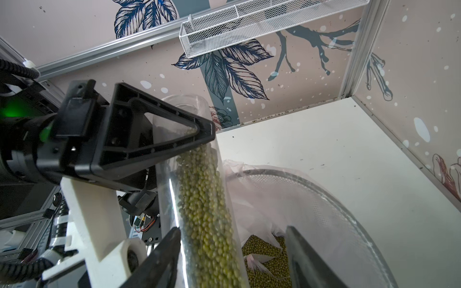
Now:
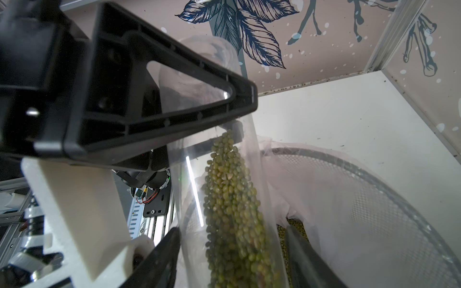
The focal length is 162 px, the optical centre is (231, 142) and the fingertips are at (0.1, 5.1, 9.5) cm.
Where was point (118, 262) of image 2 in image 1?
[117, 249]
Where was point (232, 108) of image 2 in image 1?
[197, 138]
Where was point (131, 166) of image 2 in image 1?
[130, 185]
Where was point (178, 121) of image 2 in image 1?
[160, 149]
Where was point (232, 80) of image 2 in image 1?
[197, 121]
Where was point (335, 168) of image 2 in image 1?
[293, 183]
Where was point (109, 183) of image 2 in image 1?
[114, 200]
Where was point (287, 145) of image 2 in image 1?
[256, 167]
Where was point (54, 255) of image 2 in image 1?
[72, 251]
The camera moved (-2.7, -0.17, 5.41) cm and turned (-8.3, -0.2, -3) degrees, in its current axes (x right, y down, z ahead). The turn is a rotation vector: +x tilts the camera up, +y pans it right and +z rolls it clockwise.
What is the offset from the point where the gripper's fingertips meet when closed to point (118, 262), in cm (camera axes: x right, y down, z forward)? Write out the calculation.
Match in image 1: (117, 249)
Lens distortion: small
With the camera's turn undone = (117, 249) rotated by (8.3, 0.2, 3) degrees = (122, 212)
Shift in y = 212 − 262 = -50 px
Pixels from centre = 212 − 142 = 70 px
Depth = (focal length × move down − pixels from centre × move ahead) / shift = (162 × (-0.17) − 70 × 5.41) / (-50) = (-27.54 − 378.7) / (-50) = -406.24 / (-50) = 8.1 cm
Right of the camera ≈ -5.7 cm
Down from the camera ≈ 5.7 cm
Offset = (right, down, depth) − fingertips = (-5.7, 5.7, 8.1) − (0.1, 5.1, 9.5) = (-5.8, 0.6, -1.4) cm
Between the fingers? no
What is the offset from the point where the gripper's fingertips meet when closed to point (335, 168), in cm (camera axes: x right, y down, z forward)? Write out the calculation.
Match in image 1: (293, 183)
Lens distortion: small
With the camera's turn undone = (293, 183) rotated by (8.3, 0.2, 3) degrees = (290, 162)
Shift in x = 290 − 335 = -45 px
Pixels from centre = 290 − 231 = 59 px
Depth = (focal length × move right − pixels from centre × move ahead) / shift = (162 × (-2.7) − 59 × 5.41) / (-45) = (-437.4 − 319.19) / (-45) = -756.59 / (-45) = 16.8 cm
Right of the camera = (x − centre x) × depth / focal length = (335 − 231) × 16.8 / 162 = 10.8 cm
Down from the camera = (y − centre y) × depth / focal length = (168 − 142) × 16.8 / 162 = 2.7 cm
Offset = (right, down, depth) − fingertips = (10.8, 2.7, 16.8) − (0.1, 5.1, 9.5) = (10.7, -2.4, 7.3) cm
Between the fingers? no
